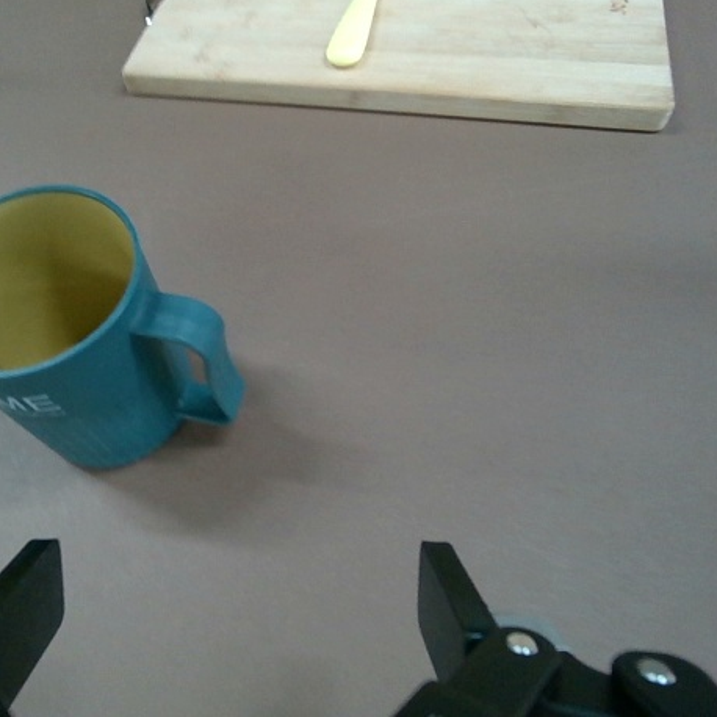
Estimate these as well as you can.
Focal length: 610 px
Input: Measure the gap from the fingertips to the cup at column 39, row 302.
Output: 16.4 centimetres
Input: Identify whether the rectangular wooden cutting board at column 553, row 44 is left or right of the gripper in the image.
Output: right
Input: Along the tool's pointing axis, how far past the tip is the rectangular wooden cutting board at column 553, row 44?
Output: 21.9 centimetres
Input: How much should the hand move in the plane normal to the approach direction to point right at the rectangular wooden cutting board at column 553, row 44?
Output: right 17.5 centimetres, then up 22.7 centimetres
